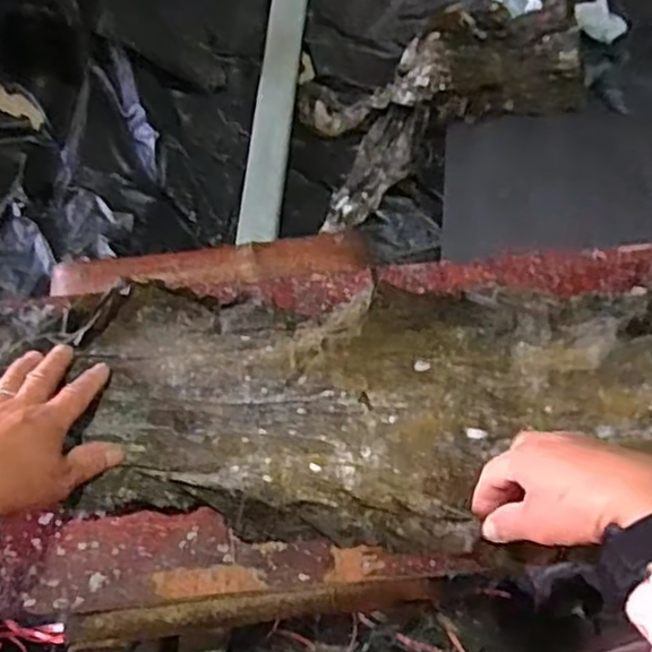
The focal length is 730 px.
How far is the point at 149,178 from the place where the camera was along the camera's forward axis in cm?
98.2

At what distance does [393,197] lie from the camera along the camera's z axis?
3.356 feet

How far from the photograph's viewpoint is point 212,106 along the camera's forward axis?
1078 mm

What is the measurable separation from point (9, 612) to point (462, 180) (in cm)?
78.6

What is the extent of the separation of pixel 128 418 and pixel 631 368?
0.363 meters

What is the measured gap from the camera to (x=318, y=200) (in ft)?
3.420

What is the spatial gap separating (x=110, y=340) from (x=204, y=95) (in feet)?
2.079

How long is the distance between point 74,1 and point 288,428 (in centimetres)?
69.1

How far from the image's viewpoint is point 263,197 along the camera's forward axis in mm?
985

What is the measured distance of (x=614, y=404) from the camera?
54.8cm

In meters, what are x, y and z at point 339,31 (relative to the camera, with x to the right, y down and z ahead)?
(0.008, -0.417, 1.159)

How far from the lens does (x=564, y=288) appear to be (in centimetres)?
61.2

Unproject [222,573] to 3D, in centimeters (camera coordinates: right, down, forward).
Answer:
(-7.1, 16.9, 46.7)

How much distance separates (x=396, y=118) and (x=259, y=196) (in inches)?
8.75

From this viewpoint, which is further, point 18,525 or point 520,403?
point 520,403

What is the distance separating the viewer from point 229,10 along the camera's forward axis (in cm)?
114.2

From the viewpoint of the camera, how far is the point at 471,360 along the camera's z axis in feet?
1.821

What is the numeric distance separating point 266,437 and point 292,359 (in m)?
0.061

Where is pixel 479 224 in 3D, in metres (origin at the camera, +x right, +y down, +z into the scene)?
(0.185, -0.117, 0.980)
